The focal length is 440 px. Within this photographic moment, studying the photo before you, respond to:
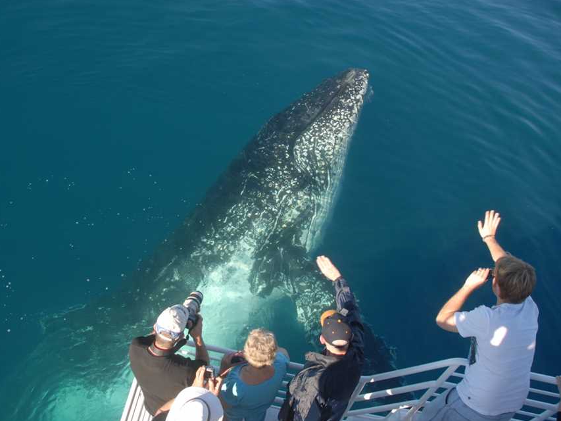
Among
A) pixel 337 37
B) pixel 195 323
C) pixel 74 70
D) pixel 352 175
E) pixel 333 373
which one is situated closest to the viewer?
pixel 333 373

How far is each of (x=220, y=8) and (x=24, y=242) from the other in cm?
1341

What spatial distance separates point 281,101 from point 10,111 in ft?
28.9

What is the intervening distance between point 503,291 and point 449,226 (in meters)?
8.01

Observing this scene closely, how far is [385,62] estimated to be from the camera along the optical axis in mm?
17322

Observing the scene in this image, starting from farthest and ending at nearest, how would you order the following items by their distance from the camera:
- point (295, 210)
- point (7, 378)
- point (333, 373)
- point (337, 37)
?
point (337, 37)
point (295, 210)
point (7, 378)
point (333, 373)

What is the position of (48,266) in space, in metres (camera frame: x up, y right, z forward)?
(-1.33, -5.54, 10.39)

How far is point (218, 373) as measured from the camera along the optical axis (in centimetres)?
596

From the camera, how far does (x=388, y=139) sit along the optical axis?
14.4 metres

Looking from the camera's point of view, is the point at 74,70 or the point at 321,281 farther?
the point at 74,70

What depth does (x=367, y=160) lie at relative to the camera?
44.7 feet

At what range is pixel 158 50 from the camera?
16.8m

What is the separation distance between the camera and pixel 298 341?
951cm

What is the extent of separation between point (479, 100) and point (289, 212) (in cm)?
978

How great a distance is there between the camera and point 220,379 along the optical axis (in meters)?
4.67

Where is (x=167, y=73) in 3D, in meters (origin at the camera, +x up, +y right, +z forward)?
(5.03, -4.15, 15.97)

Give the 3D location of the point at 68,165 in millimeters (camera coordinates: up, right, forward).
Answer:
(1299, -6128, 12556)

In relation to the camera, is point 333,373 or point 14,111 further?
point 14,111

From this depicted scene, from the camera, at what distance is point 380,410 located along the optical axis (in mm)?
5827

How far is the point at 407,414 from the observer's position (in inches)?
230

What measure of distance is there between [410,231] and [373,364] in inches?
176

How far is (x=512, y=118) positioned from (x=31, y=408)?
53.6 feet

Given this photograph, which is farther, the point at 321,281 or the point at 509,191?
the point at 509,191
